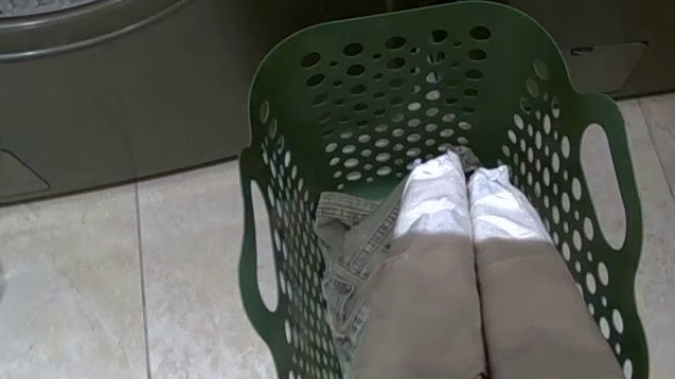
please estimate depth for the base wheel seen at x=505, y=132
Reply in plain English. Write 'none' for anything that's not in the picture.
none

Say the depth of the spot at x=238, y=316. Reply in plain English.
842mm from the camera.

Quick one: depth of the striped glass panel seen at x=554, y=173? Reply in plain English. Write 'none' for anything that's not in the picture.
none

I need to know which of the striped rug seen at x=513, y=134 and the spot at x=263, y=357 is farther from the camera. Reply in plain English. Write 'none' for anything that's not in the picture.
none

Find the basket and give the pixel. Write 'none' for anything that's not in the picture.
x=403, y=73

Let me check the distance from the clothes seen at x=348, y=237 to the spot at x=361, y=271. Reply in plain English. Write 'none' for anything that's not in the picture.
The distance is about 41mm.

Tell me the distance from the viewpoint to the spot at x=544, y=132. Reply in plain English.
About 640mm.

